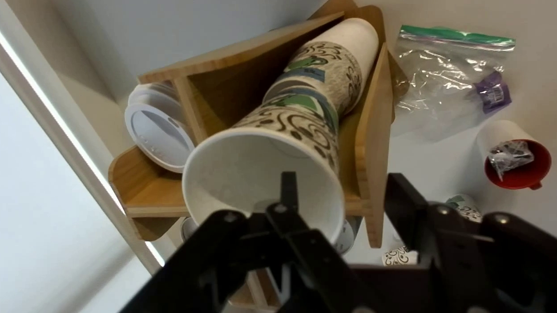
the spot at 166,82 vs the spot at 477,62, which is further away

The spot at 477,62.

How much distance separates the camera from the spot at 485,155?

53.4cm.

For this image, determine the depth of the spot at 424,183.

67.3cm.

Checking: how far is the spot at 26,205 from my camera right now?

70.7cm.

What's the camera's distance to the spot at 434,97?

58.5cm.

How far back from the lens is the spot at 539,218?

63.3cm.

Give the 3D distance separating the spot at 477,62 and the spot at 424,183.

25.1cm.

